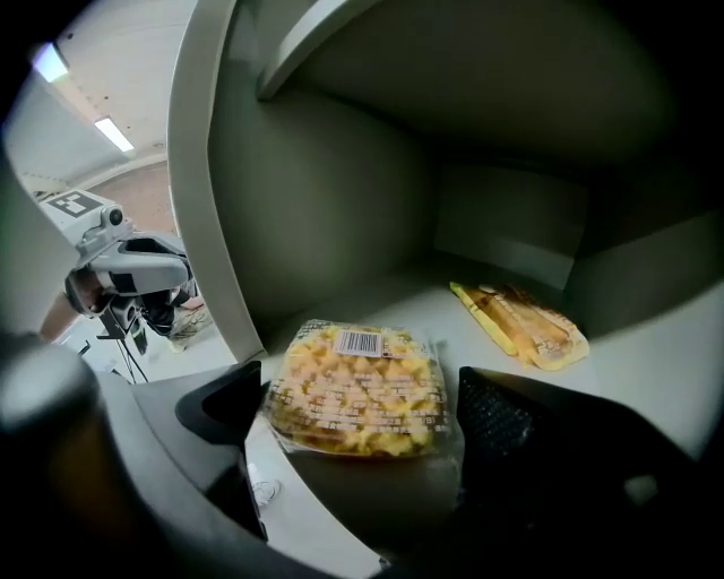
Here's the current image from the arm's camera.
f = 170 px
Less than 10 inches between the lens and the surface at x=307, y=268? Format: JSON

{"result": true}

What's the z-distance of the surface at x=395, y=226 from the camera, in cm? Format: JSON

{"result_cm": 23.9}

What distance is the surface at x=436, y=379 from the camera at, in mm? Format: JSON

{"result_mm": 84}

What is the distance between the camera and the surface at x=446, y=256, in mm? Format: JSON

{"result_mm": 341}

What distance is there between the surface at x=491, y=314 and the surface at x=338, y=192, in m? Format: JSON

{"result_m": 0.189}

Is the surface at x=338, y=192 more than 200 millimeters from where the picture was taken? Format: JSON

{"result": false}

